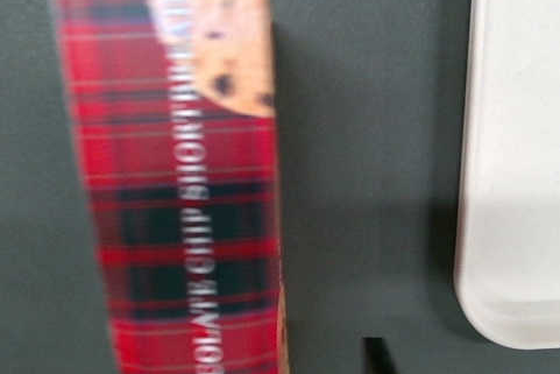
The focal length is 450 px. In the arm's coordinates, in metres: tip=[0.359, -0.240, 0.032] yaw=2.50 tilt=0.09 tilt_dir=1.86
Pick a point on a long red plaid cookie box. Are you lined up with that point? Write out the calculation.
Long red plaid cookie box: at (188, 211)
Where the gripper would land: (267, 350)
Gap right in the picture ≈ -0.015 m
Gap up in the picture ≈ 0.065 m
Picture right, in the arm's axes = (cos(yaw), sin(yaw)) = (cos(2.50), sin(2.50)) = (-0.801, 0.598)
Picture up, in the arm's axes = (-sin(yaw), cos(yaw)) = (-0.598, -0.801)
Move = gap right · picture right + gap up · picture up = -0.015 · (-0.801, 0.598) + 0.065 · (-0.598, -0.801) = (-0.027, -0.061) m
Target = tip + move = (0.359, -0.240) + (-0.027, -0.061) = (0.332, -0.301) m
Distance to move = √((-0.027)² + (-0.061)²) = 0.067 m
Lined up (within 0.02 m)? 0.067 ≥ 0.02, so no
